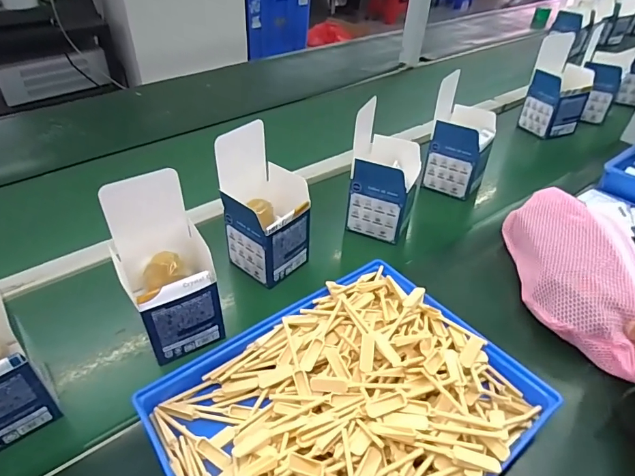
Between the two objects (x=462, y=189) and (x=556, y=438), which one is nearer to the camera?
(x=556, y=438)

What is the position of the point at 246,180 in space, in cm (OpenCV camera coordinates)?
(-9.3, -7.5, 53.9)

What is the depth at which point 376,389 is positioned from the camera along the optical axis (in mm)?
382

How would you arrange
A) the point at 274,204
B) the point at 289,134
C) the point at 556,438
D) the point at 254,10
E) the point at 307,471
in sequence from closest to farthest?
the point at 307,471 → the point at 556,438 → the point at 274,204 → the point at 289,134 → the point at 254,10

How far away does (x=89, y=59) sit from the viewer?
1.95 meters

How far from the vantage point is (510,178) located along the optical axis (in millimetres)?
995

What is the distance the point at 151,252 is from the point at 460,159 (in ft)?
1.65

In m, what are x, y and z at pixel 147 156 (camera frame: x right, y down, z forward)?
(-0.388, -0.186, 0.924)

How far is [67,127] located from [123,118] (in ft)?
0.45

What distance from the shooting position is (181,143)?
98.4cm

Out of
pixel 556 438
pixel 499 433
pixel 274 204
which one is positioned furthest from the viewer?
pixel 274 204

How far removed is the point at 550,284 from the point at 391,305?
0.19 metres

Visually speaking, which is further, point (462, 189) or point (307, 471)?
point (462, 189)

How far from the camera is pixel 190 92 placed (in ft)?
3.50

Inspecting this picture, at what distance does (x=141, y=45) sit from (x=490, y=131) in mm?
1962

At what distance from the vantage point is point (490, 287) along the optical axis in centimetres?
57.2

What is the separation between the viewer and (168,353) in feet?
1.45

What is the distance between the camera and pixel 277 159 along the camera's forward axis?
122.6 centimetres

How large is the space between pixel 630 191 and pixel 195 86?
943 mm

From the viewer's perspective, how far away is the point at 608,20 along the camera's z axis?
1.44m

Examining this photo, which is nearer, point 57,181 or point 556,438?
point 556,438

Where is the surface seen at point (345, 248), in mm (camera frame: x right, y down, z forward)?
(41, 16, 655)

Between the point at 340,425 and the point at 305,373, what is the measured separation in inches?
2.34
